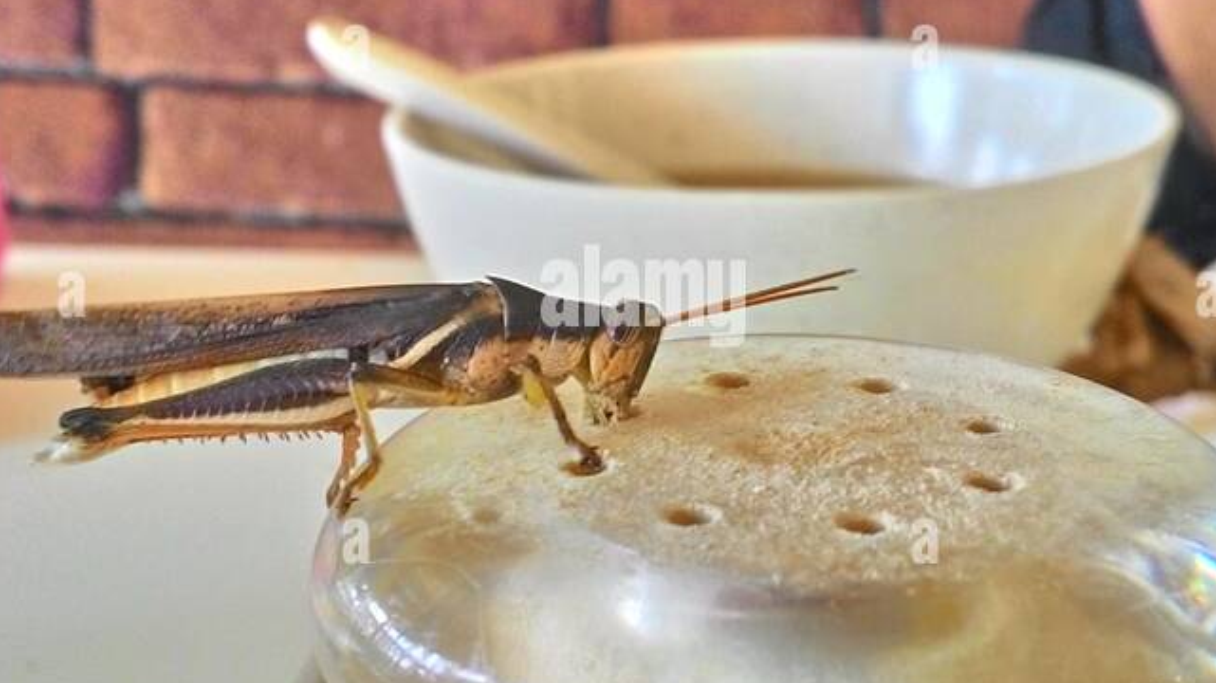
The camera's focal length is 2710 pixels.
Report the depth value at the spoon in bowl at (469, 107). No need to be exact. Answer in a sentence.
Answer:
In this image, the depth of the spoon in bowl at (469, 107) is roughly 42 cm.
